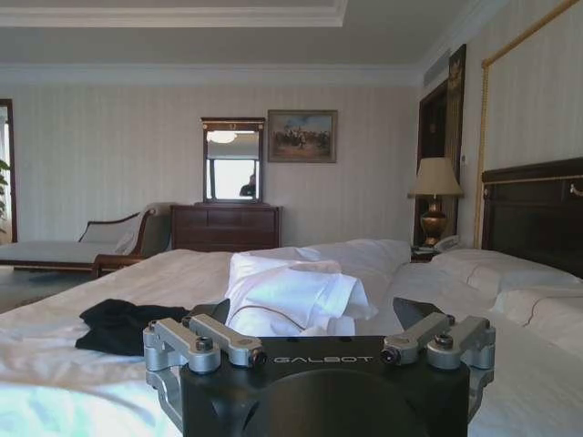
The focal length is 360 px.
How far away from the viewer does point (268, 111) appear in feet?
13.36

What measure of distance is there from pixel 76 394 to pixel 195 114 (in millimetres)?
3854

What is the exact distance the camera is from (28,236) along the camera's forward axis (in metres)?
4.26

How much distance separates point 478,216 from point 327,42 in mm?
2134

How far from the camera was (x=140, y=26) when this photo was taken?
10.240ft

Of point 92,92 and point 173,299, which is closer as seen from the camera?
point 173,299

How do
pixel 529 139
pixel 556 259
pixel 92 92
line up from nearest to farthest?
pixel 556 259 → pixel 529 139 → pixel 92 92

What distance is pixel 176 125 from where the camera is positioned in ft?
13.52

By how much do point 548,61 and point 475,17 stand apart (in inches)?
42.65

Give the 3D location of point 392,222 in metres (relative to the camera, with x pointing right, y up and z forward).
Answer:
(1.126, 0.002, 4.126)

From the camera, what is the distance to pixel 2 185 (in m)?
4.23

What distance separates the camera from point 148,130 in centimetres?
413.3

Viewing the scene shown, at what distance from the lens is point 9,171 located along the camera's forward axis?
4225 millimetres

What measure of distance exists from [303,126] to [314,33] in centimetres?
105.3

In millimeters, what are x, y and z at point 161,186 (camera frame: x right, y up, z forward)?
(-1538, 426, 4176)

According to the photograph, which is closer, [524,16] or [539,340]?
[539,340]

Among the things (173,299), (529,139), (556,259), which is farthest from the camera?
(529,139)

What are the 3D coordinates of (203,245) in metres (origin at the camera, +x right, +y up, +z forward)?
(-0.947, -0.237, 3.772)

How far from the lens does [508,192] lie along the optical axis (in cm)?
213.4

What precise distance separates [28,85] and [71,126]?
67.8 cm

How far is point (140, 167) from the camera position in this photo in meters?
4.17

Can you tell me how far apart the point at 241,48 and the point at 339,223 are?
211.4 centimetres
